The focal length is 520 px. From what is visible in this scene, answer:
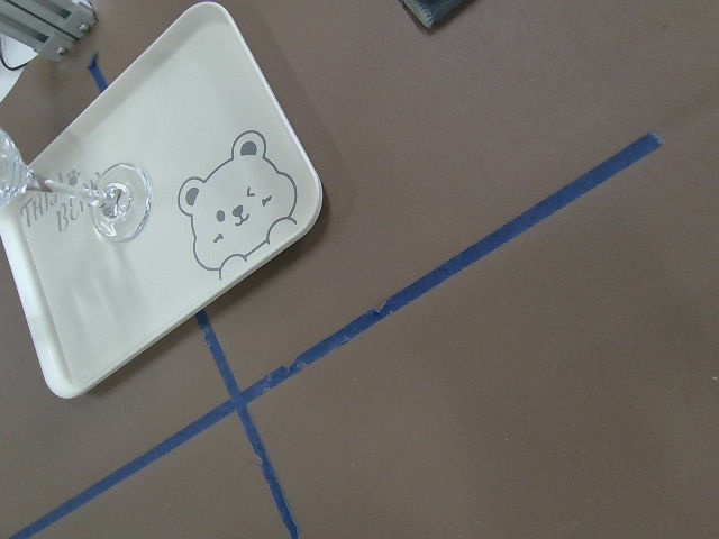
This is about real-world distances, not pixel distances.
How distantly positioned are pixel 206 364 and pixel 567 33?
33.9 centimetres

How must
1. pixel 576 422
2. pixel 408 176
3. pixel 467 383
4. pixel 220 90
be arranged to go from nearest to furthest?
pixel 576 422, pixel 467 383, pixel 408 176, pixel 220 90

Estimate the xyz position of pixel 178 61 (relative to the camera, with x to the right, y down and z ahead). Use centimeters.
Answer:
(-15.4, -17.4, 43.7)

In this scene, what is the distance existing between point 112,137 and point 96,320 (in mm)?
162

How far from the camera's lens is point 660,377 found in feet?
0.915

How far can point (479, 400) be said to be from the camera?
0.316 metres

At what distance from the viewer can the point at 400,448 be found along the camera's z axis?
1.093 ft

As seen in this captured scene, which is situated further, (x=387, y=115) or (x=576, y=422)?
(x=387, y=115)

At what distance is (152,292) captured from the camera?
427 millimetres

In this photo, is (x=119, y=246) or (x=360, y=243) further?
(x=119, y=246)

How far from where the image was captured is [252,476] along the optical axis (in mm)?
376

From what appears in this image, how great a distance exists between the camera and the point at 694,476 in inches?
10.58

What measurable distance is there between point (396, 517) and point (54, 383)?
1.042 ft

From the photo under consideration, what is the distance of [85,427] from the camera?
1.470ft

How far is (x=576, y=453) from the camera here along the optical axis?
292 mm

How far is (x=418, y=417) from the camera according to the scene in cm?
33.0

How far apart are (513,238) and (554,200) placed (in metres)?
0.032

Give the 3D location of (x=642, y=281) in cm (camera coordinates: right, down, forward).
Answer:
(15.5, 0.7, 28.7)

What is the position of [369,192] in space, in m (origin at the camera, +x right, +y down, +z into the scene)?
(0.006, -0.052, 0.358)

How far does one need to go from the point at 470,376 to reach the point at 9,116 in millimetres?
525

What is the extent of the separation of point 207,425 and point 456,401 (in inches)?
7.67

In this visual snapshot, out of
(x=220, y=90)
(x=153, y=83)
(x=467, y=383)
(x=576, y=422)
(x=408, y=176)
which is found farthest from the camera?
(x=153, y=83)
